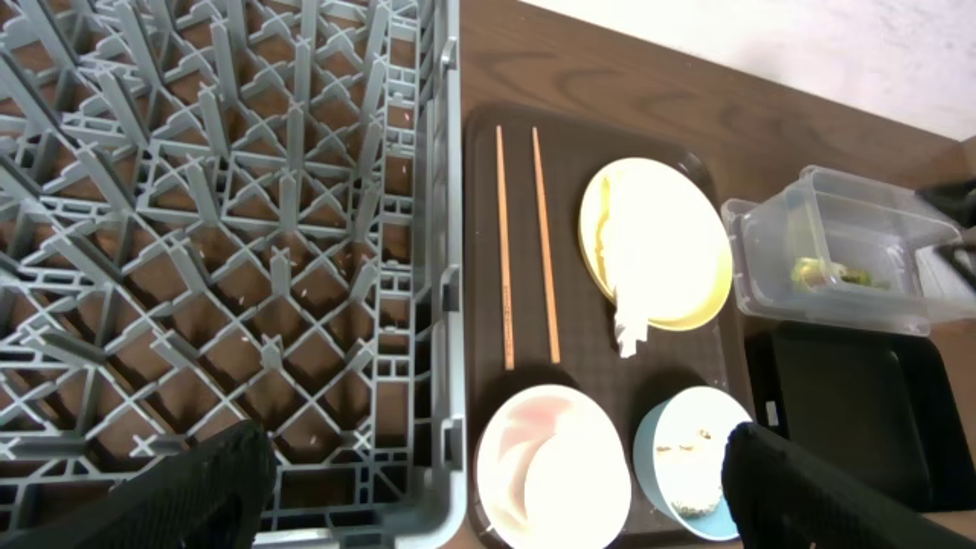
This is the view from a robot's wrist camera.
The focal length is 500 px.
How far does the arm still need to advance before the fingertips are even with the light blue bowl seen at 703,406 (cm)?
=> Looking down the gripper's axis, the fingertips are behind the light blue bowl by 28.3 centimeters.
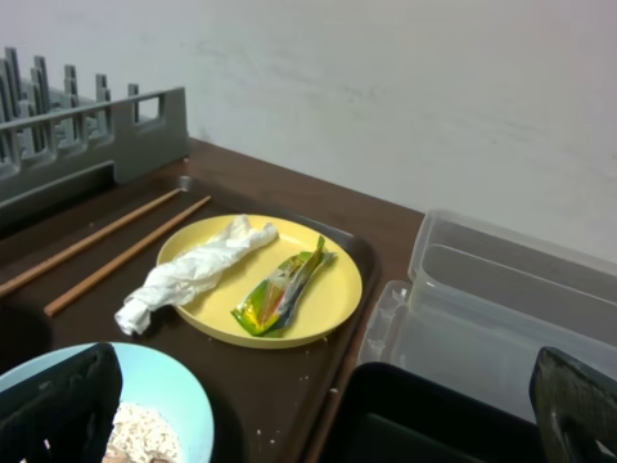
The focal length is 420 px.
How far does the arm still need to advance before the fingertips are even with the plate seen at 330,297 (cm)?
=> Looking down the gripper's axis, the fingertips are behind the plate seen at 330,297 by 25.1 centimeters.
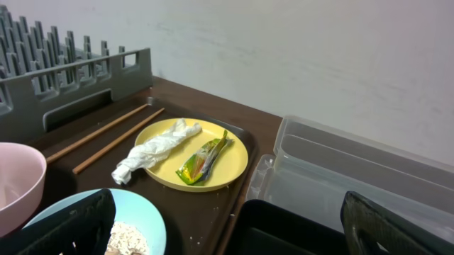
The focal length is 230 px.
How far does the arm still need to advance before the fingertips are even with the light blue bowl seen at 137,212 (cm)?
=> Looking down the gripper's axis, the fingertips are behind the light blue bowl by 11.3 centimeters.
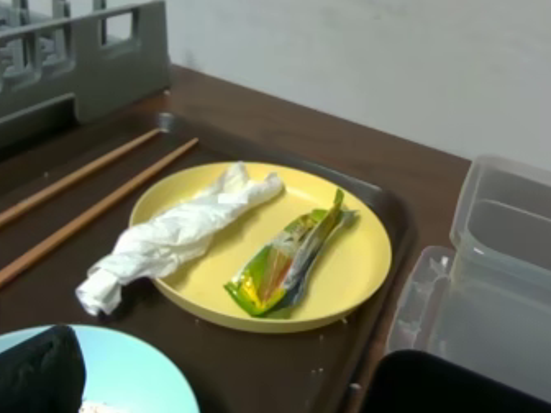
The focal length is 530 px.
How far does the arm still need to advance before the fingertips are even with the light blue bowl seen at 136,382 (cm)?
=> Looking down the gripper's axis, the fingertips are behind the light blue bowl by 11.4 centimeters.
